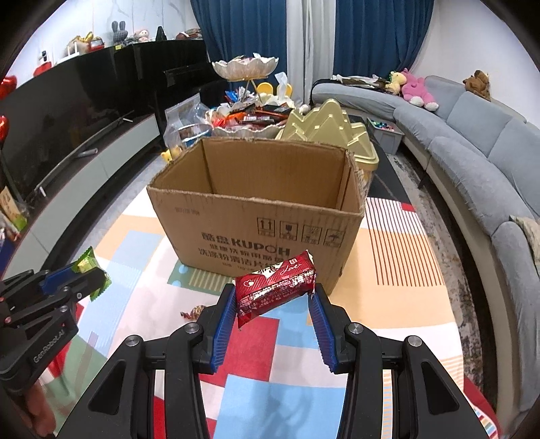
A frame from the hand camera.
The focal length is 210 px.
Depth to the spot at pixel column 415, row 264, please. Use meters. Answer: That's 0.303 m.
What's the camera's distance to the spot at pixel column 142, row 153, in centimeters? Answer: The camera is 131.8 cm from the spot at pixel column 142, row 153.
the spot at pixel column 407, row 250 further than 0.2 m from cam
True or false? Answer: true
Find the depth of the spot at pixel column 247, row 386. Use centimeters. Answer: I'd estimate 19.6 cm.
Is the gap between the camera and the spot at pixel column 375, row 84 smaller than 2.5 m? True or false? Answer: true
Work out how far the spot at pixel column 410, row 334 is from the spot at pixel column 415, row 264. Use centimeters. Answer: Close to 13.1 cm.
